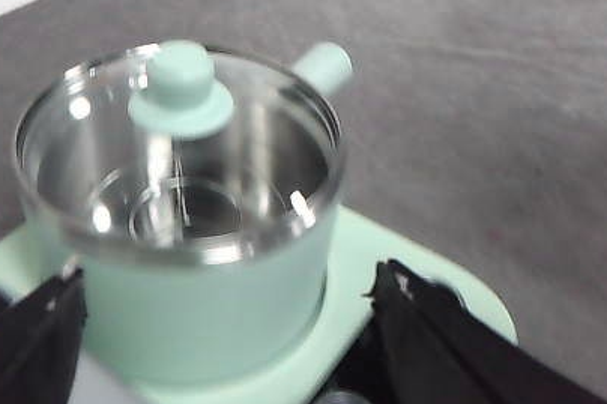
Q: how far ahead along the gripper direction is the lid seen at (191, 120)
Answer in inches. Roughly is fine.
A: 7 inches
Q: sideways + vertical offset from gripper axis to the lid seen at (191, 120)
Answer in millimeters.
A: left by 19 millimeters; down by 37 millimeters
